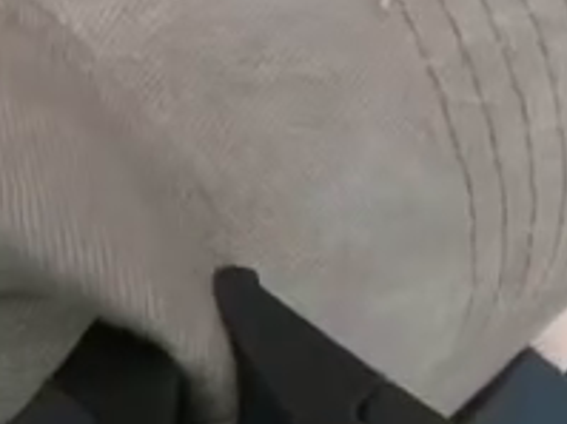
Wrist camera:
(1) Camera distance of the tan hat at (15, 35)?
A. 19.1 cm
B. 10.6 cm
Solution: B
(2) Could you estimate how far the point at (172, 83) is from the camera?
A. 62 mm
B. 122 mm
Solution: B
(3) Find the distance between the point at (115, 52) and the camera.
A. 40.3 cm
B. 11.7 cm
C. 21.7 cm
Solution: B
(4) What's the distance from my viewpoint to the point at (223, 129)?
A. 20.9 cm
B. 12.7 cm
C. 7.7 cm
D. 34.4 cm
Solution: B
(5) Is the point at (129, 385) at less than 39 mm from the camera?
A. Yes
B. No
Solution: B
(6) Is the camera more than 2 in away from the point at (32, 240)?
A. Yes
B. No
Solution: A
